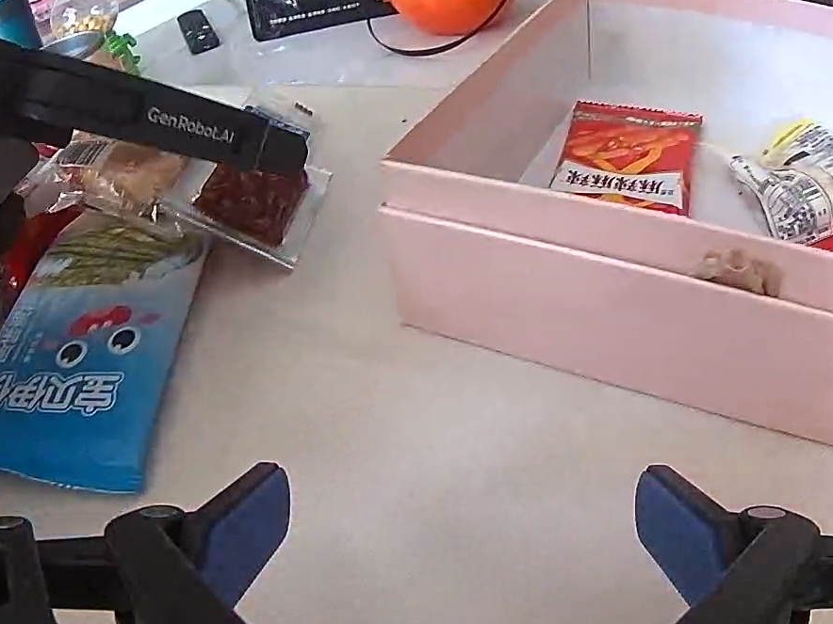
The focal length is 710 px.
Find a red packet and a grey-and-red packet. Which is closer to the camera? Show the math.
Red packet: pixel (626, 156), depth: about 29.5 cm
Grey-and-red packet: pixel (819, 189), depth: about 25.5 cm
Comparison: 25.5 < 29.5
Closer to the camera: grey-and-red packet
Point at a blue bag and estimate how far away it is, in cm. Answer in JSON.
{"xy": [74, 373], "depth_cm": 22.9}
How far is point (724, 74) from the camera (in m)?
0.322
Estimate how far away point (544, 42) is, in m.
0.295
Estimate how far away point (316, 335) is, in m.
0.250
